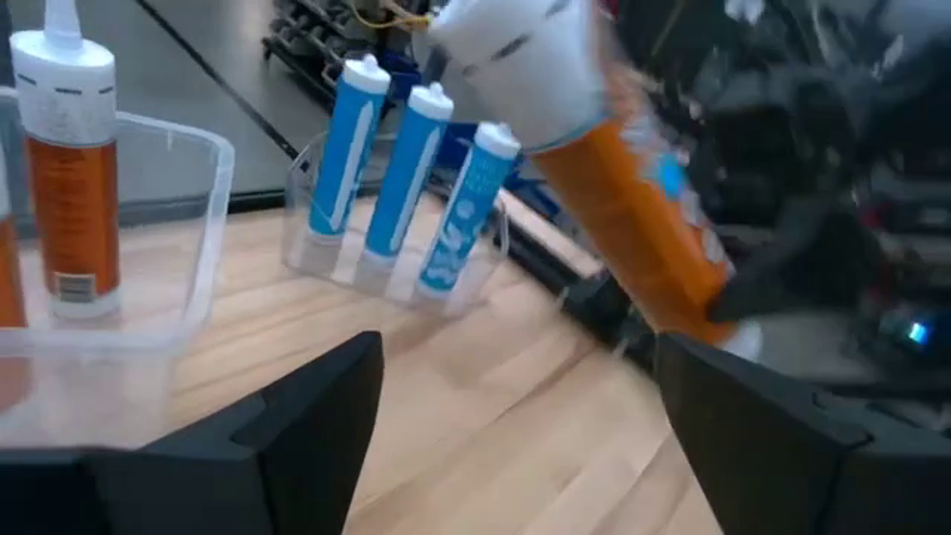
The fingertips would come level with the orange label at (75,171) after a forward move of 23 centimetres.
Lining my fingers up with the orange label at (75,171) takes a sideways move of 29 centimetres left.
